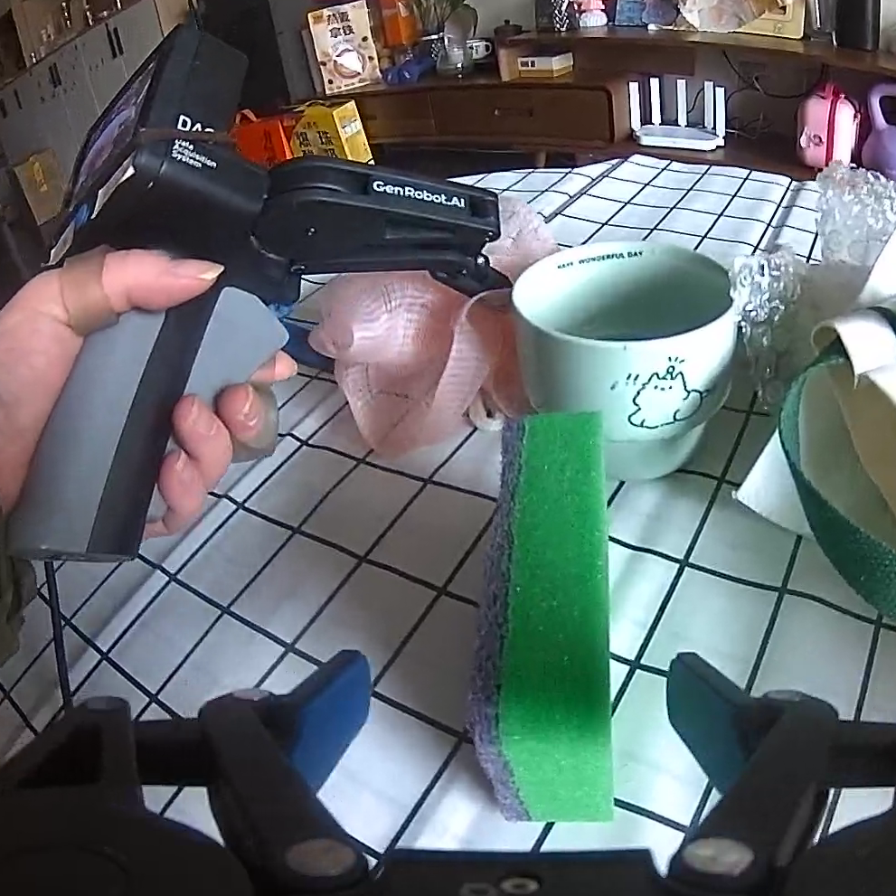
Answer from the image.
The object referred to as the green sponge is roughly 117 mm long.
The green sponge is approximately 30 mm in width.
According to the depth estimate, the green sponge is 141 mm from the camera.
